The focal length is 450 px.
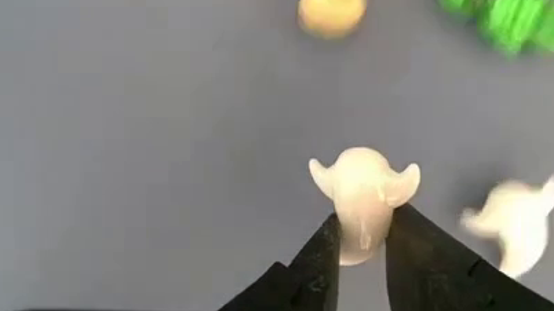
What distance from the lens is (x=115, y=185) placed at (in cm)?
12.4

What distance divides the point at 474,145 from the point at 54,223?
0.119 metres

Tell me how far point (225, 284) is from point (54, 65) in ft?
0.246

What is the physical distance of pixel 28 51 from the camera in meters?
0.116

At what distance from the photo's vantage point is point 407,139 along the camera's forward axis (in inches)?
4.87

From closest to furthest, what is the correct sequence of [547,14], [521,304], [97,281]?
[521,304] < [547,14] < [97,281]

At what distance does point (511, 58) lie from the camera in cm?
12.0

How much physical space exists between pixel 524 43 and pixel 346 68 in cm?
4.7

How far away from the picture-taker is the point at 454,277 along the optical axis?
2.64 inches

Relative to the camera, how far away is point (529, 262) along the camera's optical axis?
12.6 cm

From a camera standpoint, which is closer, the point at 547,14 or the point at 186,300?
the point at 547,14

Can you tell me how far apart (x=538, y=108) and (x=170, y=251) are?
0.370ft

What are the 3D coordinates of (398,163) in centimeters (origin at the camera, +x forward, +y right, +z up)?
(12.5, 3.5, -0.2)

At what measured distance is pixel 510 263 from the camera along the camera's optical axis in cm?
12.6

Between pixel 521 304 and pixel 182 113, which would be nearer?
pixel 521 304

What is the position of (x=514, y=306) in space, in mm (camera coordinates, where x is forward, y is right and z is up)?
(58, 32, -20)

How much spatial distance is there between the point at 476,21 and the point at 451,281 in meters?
0.080

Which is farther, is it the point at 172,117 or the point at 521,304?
the point at 172,117

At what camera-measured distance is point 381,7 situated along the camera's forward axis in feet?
0.380

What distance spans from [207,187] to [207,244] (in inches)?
0.66

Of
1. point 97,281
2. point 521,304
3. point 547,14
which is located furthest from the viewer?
point 97,281

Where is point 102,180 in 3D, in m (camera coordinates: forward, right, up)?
(0.123, -0.047, -0.007)

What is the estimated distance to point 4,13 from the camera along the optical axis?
11.3 centimetres
